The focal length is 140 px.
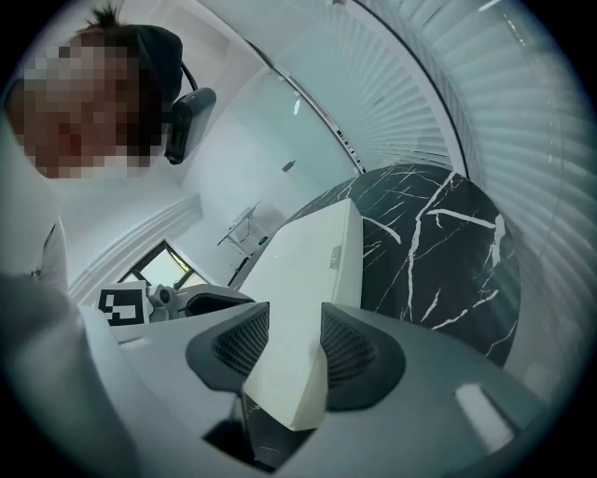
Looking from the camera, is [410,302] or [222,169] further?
[222,169]

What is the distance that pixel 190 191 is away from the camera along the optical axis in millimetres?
2794

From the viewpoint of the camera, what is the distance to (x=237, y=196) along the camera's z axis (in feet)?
8.52

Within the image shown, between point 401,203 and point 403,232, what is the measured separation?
8.6 cm

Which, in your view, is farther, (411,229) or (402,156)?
(402,156)

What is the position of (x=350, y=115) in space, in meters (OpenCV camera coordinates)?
(0.279, -0.623, 0.580)

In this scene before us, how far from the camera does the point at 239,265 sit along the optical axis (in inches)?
133.85

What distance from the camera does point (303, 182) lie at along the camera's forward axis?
83.19 inches

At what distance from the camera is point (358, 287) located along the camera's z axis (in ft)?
0.55

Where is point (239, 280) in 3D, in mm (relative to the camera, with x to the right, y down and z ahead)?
(-241, 192, 555)

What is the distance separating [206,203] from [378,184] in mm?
3444

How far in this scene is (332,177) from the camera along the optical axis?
6.594 feet

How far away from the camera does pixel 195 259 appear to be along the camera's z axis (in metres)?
2.62

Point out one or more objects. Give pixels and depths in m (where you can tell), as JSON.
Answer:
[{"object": "round black marble table", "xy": [438, 251]}, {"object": "folder", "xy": [307, 272], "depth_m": 0.172}]

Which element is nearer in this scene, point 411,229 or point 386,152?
point 411,229

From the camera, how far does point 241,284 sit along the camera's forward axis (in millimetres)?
502

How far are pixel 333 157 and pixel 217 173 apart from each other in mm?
2125

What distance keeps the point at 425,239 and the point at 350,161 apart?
2094 mm
